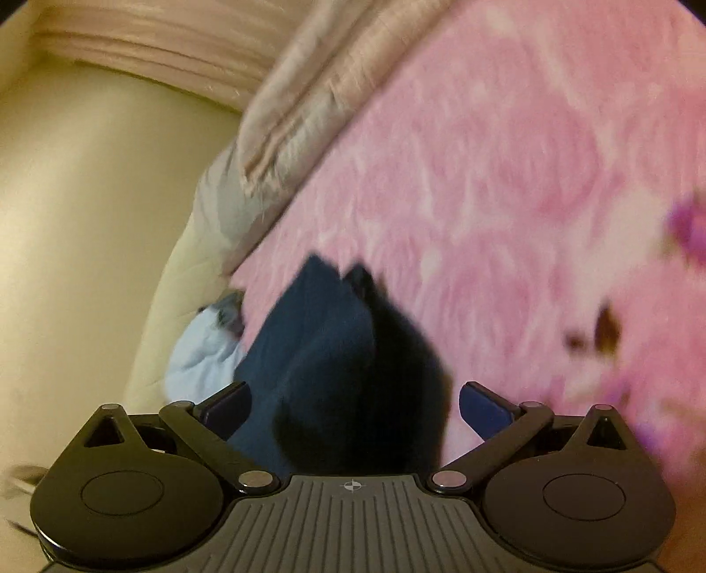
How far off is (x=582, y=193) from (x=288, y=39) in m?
1.766

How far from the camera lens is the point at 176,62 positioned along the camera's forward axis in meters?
1.279

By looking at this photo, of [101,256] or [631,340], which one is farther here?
[101,256]

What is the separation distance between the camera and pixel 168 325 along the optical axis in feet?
3.346

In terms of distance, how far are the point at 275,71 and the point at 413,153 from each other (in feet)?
1.445

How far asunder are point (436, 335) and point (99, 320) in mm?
1310

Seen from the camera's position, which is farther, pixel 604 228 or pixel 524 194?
pixel 524 194

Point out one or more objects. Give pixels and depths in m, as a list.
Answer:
- light blue cloth [197,357]: 0.732 m
- pink blanket [508,176]: 0.189 m
- cream floor [88,221]: 1.053 m

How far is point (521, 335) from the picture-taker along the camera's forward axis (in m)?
0.150

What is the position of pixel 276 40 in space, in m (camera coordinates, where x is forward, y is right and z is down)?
(1.246, -0.398, -1.365)

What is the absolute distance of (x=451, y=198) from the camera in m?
0.239

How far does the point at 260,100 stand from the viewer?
569mm

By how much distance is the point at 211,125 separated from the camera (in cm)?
157.2

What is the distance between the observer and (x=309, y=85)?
501 millimetres

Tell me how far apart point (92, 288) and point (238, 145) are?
903 millimetres

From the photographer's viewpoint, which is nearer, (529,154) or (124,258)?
(529,154)

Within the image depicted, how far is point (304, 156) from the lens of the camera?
605mm

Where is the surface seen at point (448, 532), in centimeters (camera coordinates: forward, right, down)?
(4.4, 1.5, 3.7)
